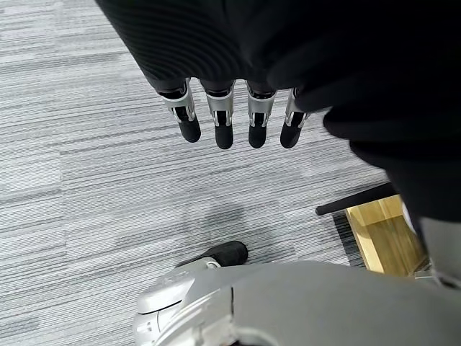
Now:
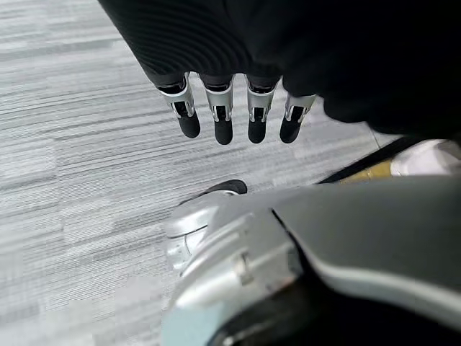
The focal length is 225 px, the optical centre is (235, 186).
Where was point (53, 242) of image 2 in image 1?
[55, 257]
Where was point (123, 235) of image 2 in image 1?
[125, 252]
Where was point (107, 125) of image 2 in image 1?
[113, 139]
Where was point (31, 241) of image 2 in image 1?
[34, 255]
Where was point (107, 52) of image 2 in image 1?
[115, 65]
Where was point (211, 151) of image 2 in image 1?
[216, 167]
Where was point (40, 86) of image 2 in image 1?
[48, 99]
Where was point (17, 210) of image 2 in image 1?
[21, 224]
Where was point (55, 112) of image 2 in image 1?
[61, 125]
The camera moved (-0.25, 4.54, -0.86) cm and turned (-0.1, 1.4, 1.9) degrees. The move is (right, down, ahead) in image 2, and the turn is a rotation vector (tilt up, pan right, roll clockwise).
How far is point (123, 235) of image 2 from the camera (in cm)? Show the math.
In image 1: (125, 252)
Lens distortion: small
With the camera's turn undone = (125, 252) rotated by (0.1, -1.4, -1.9) degrees = (120, 256)
Parallax in y = 256 − 235 = 21 px
Pixels from centre = 256 − 186 = 70 px
Depth = (focal length × move down − pixels from centre × move ahead) ÷ parallax = (225 × 4.54 − 70 × (-0.86)) ÷ 21 = (1021.5 − (-60.2)) ÷ 21 = 1081.7 ÷ 21 = 51.5 cm
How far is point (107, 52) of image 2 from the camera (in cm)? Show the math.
In image 1: (115, 65)
Lens distortion: small
With the camera's turn undone = (115, 65) rotated by (0.1, -1.4, -1.9) degrees = (104, 67)
Parallax in y = 67 − 52 = 15 px
Pixels from centre = 67 − 186 = -119 px
Depth = (focal length × move down − pixels from centre × move ahead) ÷ parallax = (225 × 4.54 − (-119) × (-0.86)) ÷ 15 = (1021.5 − 102.34) ÷ 15 = 919.16 ÷ 15 = 61.3 cm
